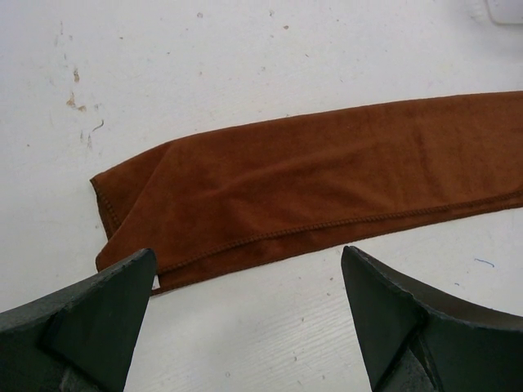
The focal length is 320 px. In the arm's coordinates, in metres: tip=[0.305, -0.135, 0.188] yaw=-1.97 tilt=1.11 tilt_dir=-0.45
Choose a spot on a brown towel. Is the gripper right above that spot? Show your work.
Brown towel: at (233, 199)
Going straight down, the gripper lands at: (239, 270)
Error right in the picture: about -0.008 m
Error up in the picture: about 0.070 m
Picture right, in the arm's axes = (cos(yaw), sin(yaw)) = (cos(-1.97), sin(-1.97)) = (-0.389, -0.921)
Picture up, in the arm's axes = (-sin(yaw), cos(yaw)) = (0.921, -0.389)
Move = error right * picture right + error up * picture up = -0.008 * (-0.389, -0.921) + 0.070 * (0.921, -0.389) = (0.068, -0.020) m
Goal = tip + move = (0.305, -0.135) + (0.068, -0.020) = (0.373, -0.155) m
Length of the move = sqrt(0.068^2 + (-0.020)^2) = 0.071 m
Lined up (within 0.02 m)? 0.071 >= 0.02, so no
